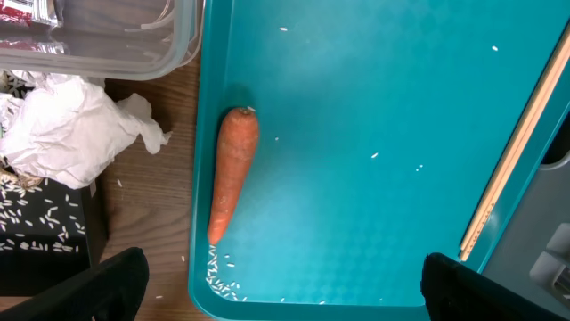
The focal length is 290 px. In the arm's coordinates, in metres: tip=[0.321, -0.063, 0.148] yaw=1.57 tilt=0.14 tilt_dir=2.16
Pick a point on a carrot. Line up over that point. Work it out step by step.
Carrot: at (238, 137)
Going straight down, the gripper lands at: (262, 133)
Gap right in the picture ≈ -0.018 m
Gap up in the picture ≈ 0.005 m
Picture right, in the arm's axes = (cos(yaw), sin(yaw)) = (cos(1.57), sin(1.57)) = (0.001, 1.000)
Picture up, in the arm's axes = (-sin(yaw), cos(yaw)) = (-1.000, 0.001)
Move = gap right · picture right + gap up · picture up = -0.018 · (0.001, 1.000) + 0.005 · (-1.000, 0.001) = (-0.005, -0.018) m
Target = tip + move = (0.321, -0.063) + (-0.005, -0.018) = (0.316, -0.081) m
Distance to move = √((-0.005)² + (-0.018)²) = 0.019 m
Already lined up (within 0.02 m)? 0.019 < 0.02, so yes
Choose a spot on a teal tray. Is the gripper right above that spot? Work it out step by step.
Teal tray: at (394, 78)
Going straight down, the gripper lands at: (262, 133)
Gap right in the picture ≈ 0.106 m
Gap up in the picture ≈ 0.043 m
Picture right, in the arm's axes = (cos(yaw), sin(yaw)) = (cos(1.57), sin(1.57)) = (0.001, 1.000)
Picture up, in the arm's axes = (-sin(yaw), cos(yaw)) = (-1.000, 0.001)
Move = gap right · picture right + gap up · picture up = 0.106 · (0.001, 1.000) + 0.043 · (-1.000, 0.001) = (-0.043, 0.106) m
Target = tip + move = (0.321, -0.063) + (-0.043, 0.106) = (0.278, 0.043) m
Distance to move = √((-0.043)² + 0.106²) = 0.114 m
Lined up (within 0.02 m)? 0.114 ≥ 0.02, so no
